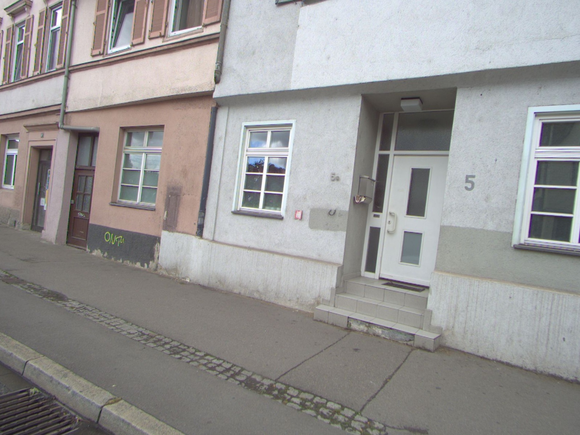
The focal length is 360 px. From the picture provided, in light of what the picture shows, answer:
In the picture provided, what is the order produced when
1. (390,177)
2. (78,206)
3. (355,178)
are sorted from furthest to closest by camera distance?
(78,206), (390,177), (355,178)

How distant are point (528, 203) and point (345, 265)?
2.56 m

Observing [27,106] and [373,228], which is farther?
[27,106]

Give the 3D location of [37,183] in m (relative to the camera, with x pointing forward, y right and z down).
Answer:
(11.19, -7.93, -1.02)

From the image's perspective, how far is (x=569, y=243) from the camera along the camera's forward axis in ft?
14.1

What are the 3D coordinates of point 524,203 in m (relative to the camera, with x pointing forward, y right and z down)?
(4.49, 2.92, -0.17)

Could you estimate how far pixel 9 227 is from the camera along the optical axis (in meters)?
11.5

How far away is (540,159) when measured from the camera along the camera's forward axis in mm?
4494

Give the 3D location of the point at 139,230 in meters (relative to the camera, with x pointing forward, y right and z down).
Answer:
(8.07, -3.41, 0.29)

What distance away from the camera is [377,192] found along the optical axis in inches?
252

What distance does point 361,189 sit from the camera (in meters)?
5.85

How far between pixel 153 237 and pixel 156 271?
0.73 m

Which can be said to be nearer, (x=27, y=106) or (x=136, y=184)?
(x=136, y=184)

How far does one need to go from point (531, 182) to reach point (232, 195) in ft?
15.7

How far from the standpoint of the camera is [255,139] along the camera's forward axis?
7221 mm

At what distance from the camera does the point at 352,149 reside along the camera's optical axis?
5.67 meters

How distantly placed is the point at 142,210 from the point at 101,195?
63.6 inches

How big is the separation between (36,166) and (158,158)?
5732 millimetres

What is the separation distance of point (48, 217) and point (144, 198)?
3789mm

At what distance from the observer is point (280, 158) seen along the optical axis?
21.4 feet

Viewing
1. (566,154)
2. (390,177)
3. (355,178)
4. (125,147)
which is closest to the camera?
(566,154)

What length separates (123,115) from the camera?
8658 millimetres

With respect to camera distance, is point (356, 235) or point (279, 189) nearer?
point (356, 235)
